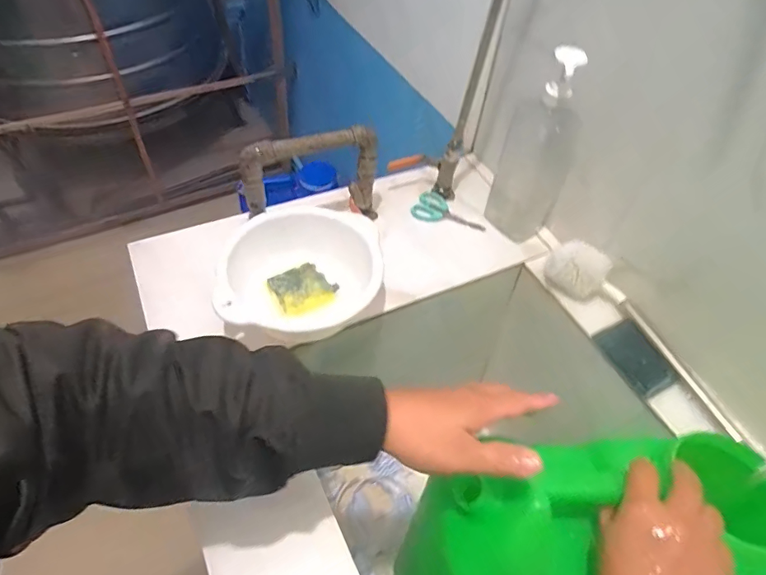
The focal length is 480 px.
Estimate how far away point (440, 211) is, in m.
0.80
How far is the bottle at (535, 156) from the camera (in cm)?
69.8
